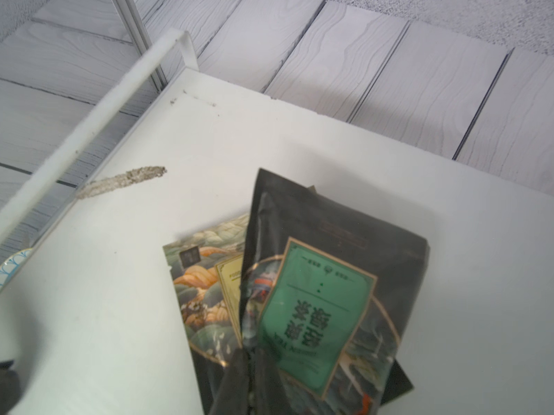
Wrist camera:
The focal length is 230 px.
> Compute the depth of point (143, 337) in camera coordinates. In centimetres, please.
9.7 centimetres.
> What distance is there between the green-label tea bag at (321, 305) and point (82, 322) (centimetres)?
11.1 centimetres.
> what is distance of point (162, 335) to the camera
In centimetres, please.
9.8 centimetres.
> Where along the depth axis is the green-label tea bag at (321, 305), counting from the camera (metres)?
0.102 metres.
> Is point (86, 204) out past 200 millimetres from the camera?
No.
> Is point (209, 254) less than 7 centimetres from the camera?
No.
